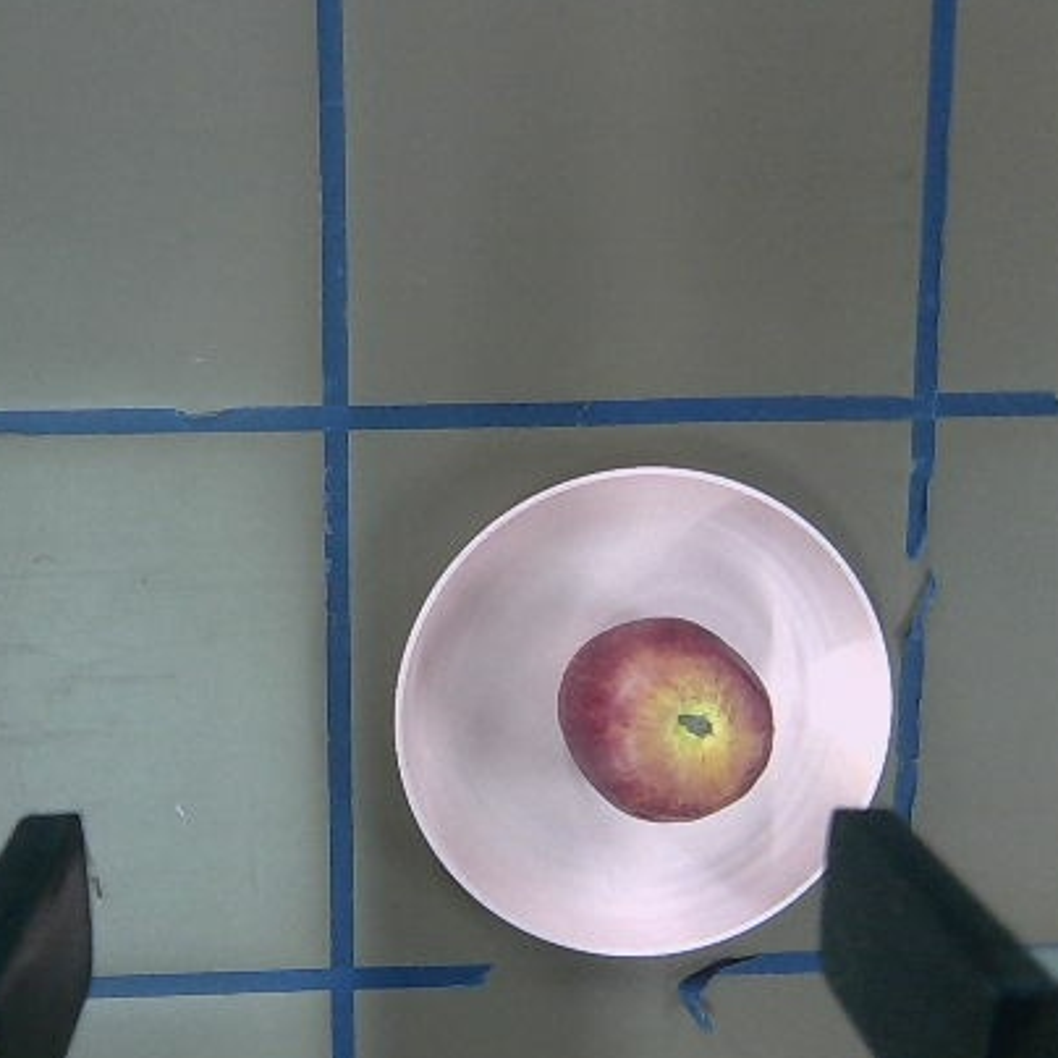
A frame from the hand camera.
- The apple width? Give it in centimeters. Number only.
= 7.3
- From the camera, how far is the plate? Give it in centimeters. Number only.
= 49.3
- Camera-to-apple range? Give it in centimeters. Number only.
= 43.3
